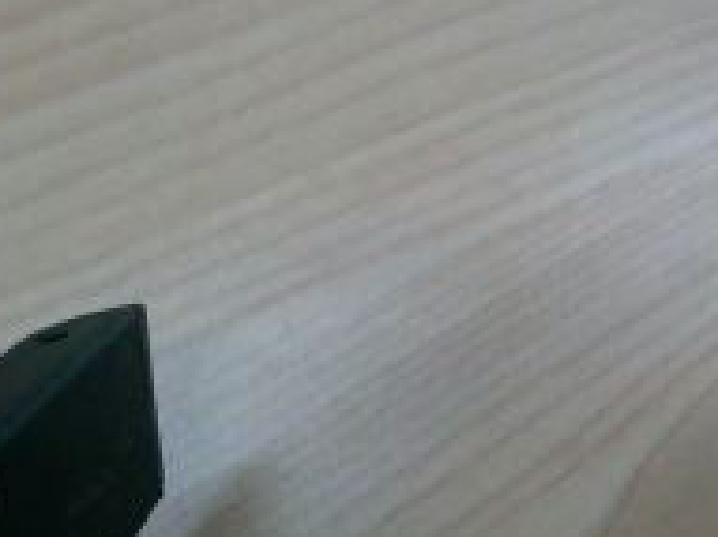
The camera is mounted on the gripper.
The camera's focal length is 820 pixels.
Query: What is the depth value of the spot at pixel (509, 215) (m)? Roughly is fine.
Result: Roughly 0.13 m.
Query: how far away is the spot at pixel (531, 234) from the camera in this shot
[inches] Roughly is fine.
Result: Roughly 5 in.
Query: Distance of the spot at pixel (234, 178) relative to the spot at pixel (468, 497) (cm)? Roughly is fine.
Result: Roughly 6 cm.
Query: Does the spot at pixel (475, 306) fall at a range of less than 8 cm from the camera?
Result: Nope.
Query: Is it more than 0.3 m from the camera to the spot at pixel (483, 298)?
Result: Nope.
